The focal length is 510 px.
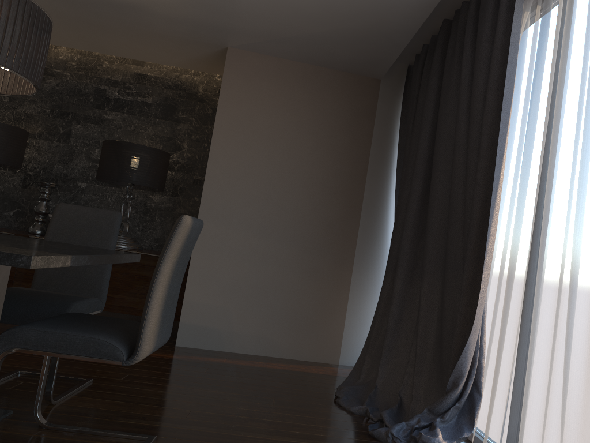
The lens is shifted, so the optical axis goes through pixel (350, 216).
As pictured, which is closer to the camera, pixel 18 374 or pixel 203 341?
pixel 18 374

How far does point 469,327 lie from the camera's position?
105 inches

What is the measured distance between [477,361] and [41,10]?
2552 mm

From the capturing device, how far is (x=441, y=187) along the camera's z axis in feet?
10.7

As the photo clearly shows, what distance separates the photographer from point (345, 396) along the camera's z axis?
317 centimetres

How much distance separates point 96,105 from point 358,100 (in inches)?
106

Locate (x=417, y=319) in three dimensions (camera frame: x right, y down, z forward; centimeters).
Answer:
(43, 66, 325)

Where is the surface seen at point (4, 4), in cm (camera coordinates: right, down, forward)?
(-129, -79, 190)

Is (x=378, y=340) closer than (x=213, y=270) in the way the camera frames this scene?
Yes

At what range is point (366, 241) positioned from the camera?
14.4ft

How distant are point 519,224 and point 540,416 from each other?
894 millimetres

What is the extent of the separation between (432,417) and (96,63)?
15.3ft

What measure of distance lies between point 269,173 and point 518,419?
8.99 feet

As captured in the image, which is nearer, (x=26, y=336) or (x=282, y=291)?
(x=26, y=336)

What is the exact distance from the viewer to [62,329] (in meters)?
1.81

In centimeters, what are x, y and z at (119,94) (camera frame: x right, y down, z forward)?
(-232, -123, 510)

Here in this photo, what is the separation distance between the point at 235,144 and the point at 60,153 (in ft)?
6.71

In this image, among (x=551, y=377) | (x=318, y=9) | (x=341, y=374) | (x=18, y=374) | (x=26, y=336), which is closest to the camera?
(x=26, y=336)

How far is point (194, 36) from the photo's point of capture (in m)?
4.16

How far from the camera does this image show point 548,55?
2.58 m

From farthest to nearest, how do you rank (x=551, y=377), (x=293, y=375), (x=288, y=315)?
1. (x=288, y=315)
2. (x=293, y=375)
3. (x=551, y=377)

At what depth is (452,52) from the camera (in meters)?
3.41

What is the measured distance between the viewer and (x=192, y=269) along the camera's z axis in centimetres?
411
